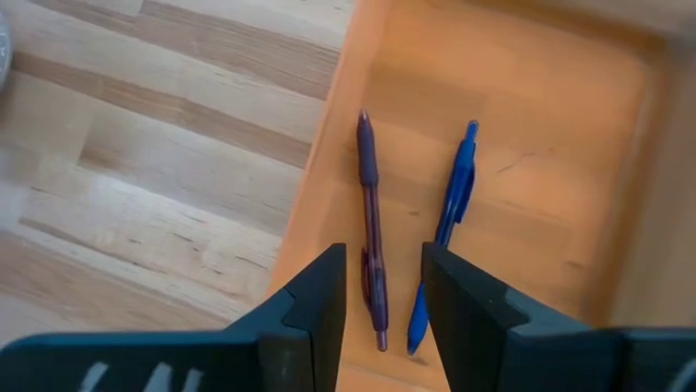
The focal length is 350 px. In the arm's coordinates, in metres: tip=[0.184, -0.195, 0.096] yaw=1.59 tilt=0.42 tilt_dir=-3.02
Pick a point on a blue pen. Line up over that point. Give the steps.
Blue pen: pixel (448, 235)
Where the gripper would land: (380, 238)
Offset right in the image ≈ 0.041 m
Offset up in the image ≈ 0.001 m
Image right, in the arm's axes = (cos(yaw), sin(yaw)) = (cos(1.59), sin(1.59)) = (-0.019, 1.000)
Image up, in the arm's axes = (-sin(yaw), cos(yaw)) = (-1.000, -0.019)
Move = offset right × image right + offset up × image up = 0.041 × (-0.019, 1.000) + 0.001 × (-1.000, -0.019) = (-0.002, 0.041) m
New position = tip + move = (0.184, -0.195) + (-0.002, 0.041) = (0.182, -0.154) m
Length of the move = √((-0.002)² + 0.041²) = 0.041 m
Lined up to begin with (within 0.02 m)? 0.041 ≥ 0.02, so no
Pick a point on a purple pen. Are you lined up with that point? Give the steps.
Purple pen: pixel (370, 218)
Where the gripper would land: (380, 238)
Offset right in the image ≈ -0.006 m
Offset up in the image ≈ 0.012 m
Image right, in the arm's axes = (cos(yaw), sin(yaw)) = (cos(1.59), sin(1.59)) = (-0.019, 1.000)
Image up, in the arm's axes = (-sin(yaw), cos(yaw)) = (-1.000, -0.019)
Move = offset right × image right + offset up × image up = -0.006 × (-0.019, 1.000) + 0.012 × (-1.000, -0.019) = (-0.012, -0.006) m
New position = tip + move = (0.184, -0.195) + (-0.012, -0.006) = (0.172, -0.201) m
Length of the move = √((-0.012)² + (-0.006)²) = 0.013 m
Lined up (within 0.02 m)? 0.013 < 0.02, so yes
